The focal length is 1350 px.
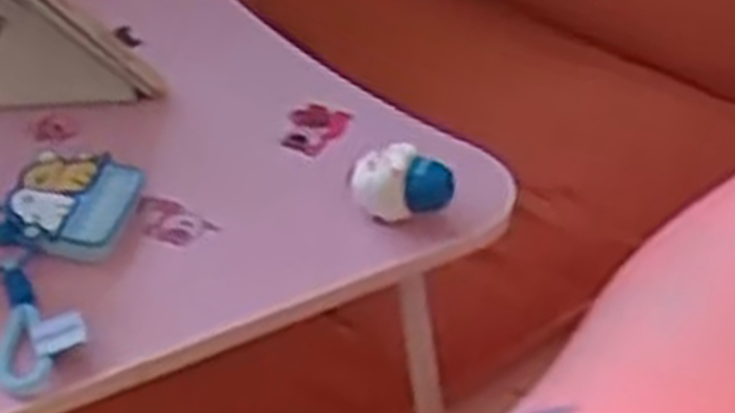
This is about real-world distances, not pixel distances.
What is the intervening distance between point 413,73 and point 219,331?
59.5cm

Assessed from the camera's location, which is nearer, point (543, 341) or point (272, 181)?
point (272, 181)

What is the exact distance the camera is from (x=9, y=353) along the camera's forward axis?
62.9 centimetres

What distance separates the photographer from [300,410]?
84.4 cm

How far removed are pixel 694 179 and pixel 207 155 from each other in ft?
1.69

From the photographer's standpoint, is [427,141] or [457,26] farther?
[457,26]

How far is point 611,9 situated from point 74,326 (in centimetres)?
66.8

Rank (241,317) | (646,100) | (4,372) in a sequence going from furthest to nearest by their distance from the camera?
(646,100), (241,317), (4,372)

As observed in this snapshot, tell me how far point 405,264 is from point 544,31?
1.677ft

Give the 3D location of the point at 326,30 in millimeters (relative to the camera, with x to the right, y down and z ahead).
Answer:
(-38, -164, 1246)

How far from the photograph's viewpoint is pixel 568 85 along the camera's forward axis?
1.14 m

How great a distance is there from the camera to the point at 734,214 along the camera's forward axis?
72.6cm

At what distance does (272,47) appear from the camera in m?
0.85

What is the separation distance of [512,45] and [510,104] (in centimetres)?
5.1

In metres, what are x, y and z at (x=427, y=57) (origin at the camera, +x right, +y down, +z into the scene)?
(0.054, -0.134, 1.214)

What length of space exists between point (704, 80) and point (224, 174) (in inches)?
22.66

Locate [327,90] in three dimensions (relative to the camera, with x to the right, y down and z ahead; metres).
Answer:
(-0.024, -0.070, 0.813)

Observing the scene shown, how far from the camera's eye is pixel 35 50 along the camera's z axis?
2.600ft

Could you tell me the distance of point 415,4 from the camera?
4.070 feet

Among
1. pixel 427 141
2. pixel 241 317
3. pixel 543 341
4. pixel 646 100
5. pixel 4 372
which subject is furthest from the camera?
pixel 646 100

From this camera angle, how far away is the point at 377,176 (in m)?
0.70

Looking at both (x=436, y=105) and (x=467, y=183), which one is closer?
(x=467, y=183)

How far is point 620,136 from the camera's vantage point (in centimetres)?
113.6
